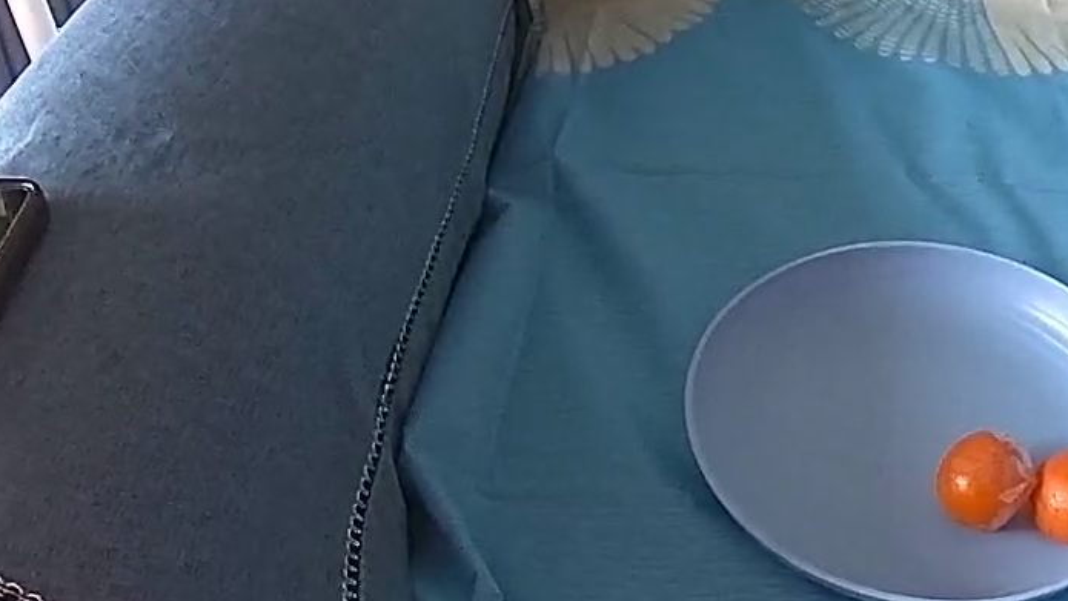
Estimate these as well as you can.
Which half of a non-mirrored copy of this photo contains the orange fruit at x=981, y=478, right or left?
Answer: Right.
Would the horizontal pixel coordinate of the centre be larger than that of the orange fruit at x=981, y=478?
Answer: No.
